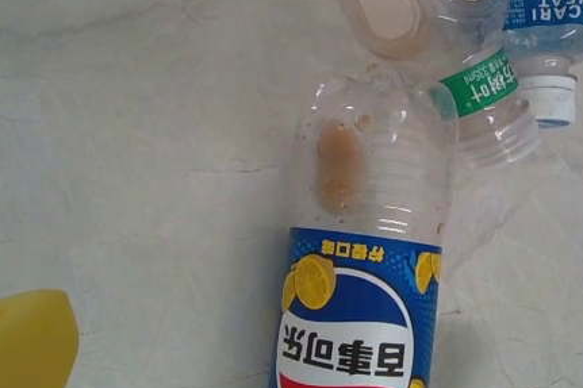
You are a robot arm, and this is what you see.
Sliding the green-label bottle at pixel (486, 95) away from the Pepsi bottle at pixel (355, 325)? Push it left or right, as the camera sees it?
[A] right [B] left
=> [A] right
Pushing the green-label bottle at pixel (486, 95) from its left side in the image, would it travel toward the edge or the middle of the photo?
[A] the edge [B] the middle
=> [A] the edge
